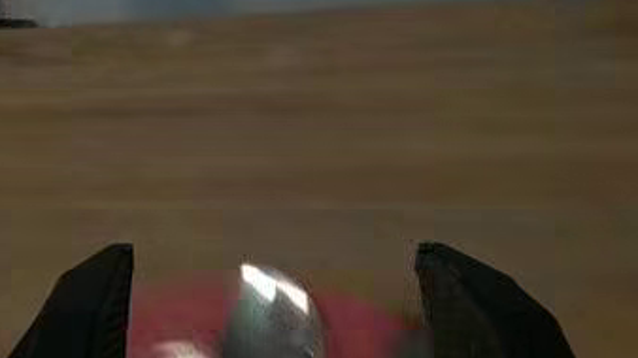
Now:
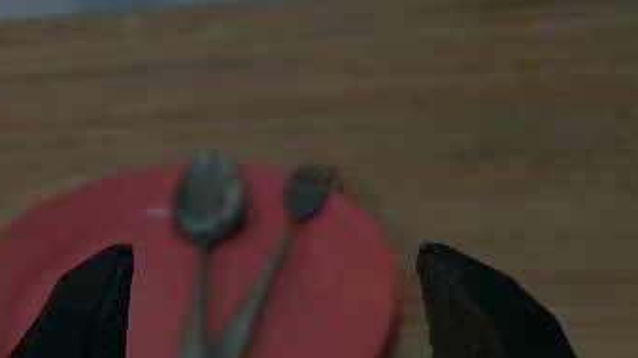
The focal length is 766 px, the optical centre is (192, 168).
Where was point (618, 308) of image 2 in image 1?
out of view
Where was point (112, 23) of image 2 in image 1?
[155, 38]
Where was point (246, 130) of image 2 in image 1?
[321, 231]
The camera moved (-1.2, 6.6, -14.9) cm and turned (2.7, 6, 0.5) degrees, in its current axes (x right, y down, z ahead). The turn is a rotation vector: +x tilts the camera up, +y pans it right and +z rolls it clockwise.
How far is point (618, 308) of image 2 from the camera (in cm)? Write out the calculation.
Match in image 1: out of view, so can't triangulate
Depth by eye: about 29.4 cm
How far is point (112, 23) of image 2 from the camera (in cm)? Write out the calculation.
Match in image 1: (155, 38)
Lens distortion: small
Corrected for the turn = (155, 38) rotated by (-2.7, -6, -0.5) degrees = (73, 74)
Shift in y = 74 - 23 = 51 px
Pixels from centre = 74 - 168 = -94 px
Depth = (focal length * move down - pixels from centre * move ahead) / shift = (766 * 6.6 - (-94) * (-14.9)) / 51 = (5055.6 - 1400.6) / 51 = 3655 / 51 = 71.7 cm
